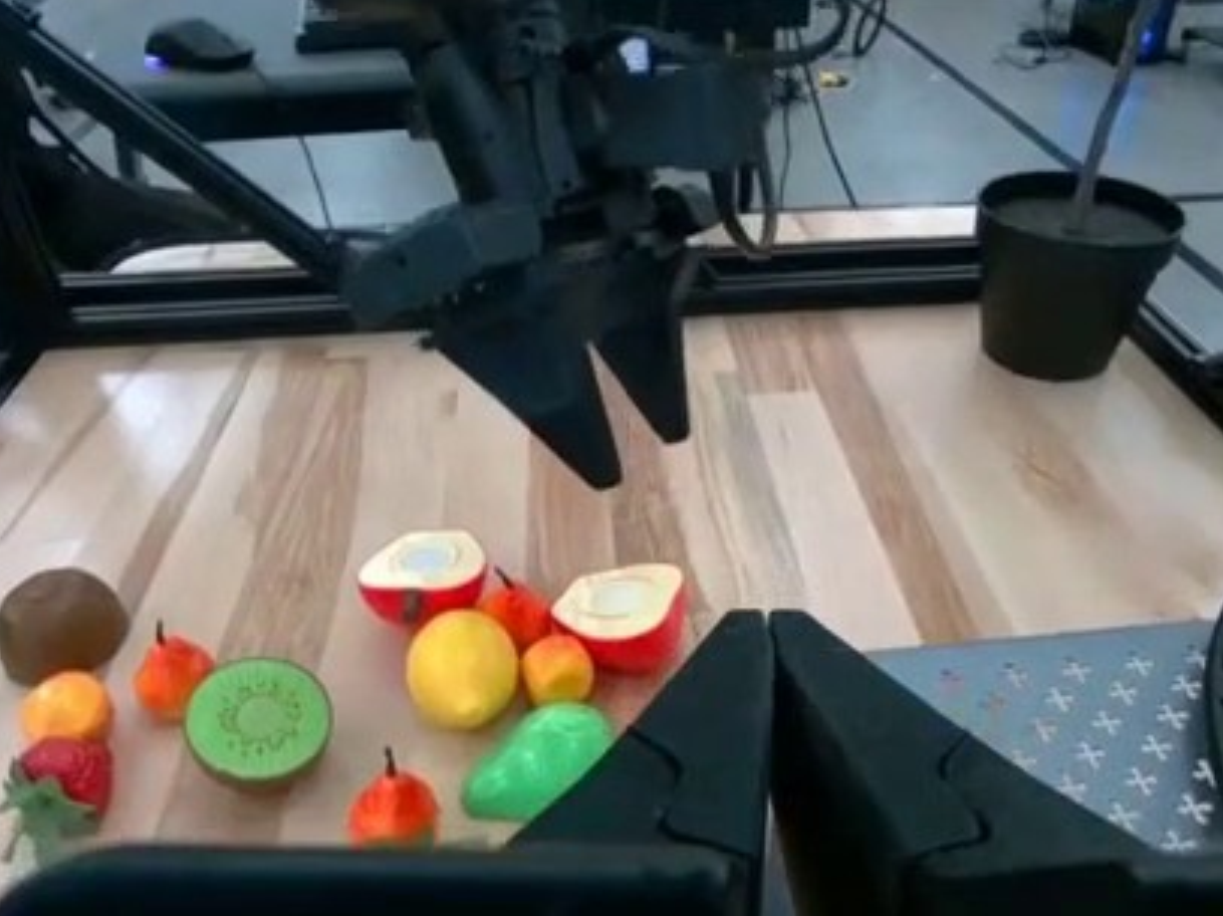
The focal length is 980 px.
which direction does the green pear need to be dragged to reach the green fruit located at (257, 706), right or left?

left

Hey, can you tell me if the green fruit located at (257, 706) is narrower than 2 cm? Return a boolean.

false

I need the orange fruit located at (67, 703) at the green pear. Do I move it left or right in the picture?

right

